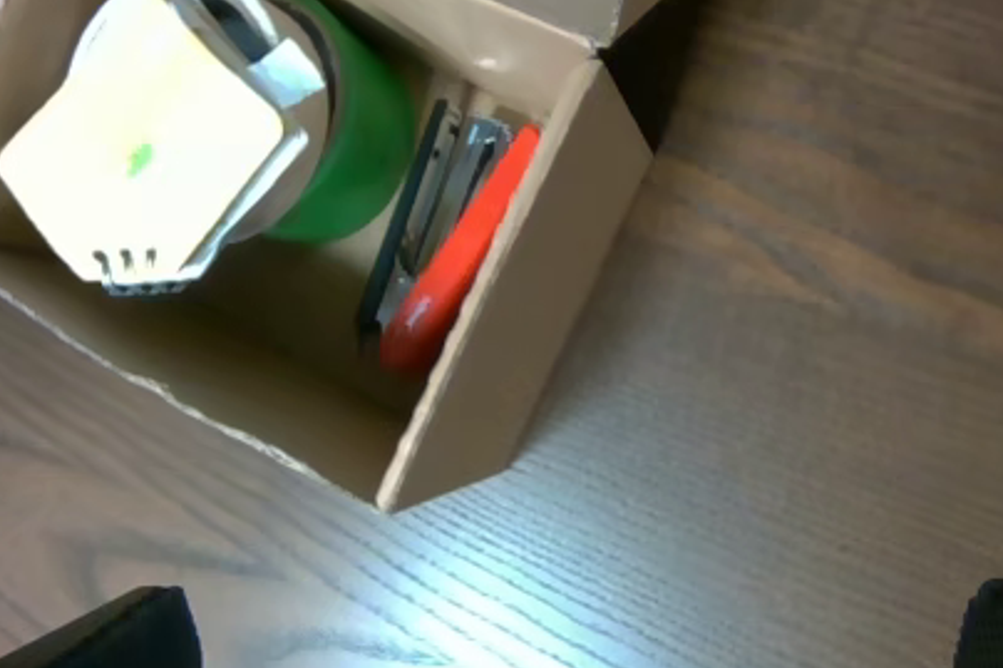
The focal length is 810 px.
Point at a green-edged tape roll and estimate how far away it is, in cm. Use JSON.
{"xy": [366, 157], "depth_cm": 28.7}
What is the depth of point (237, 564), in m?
0.338
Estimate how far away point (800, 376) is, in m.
0.285
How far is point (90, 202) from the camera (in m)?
0.225
